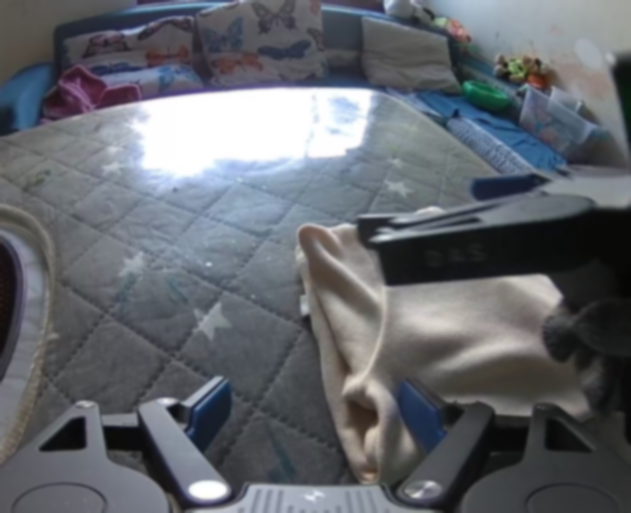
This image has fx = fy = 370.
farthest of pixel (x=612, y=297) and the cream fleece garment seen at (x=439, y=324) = the cream fleece garment seen at (x=439, y=324)
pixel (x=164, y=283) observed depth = 21.1 centimetres
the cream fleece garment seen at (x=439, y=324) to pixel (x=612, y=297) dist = 9.6 centimetres
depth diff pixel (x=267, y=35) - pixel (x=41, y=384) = 135.1 centimetres
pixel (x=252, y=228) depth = 26.0 centimetres
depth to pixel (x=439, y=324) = 18.3 centimetres
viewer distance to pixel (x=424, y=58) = 182.2 centimetres
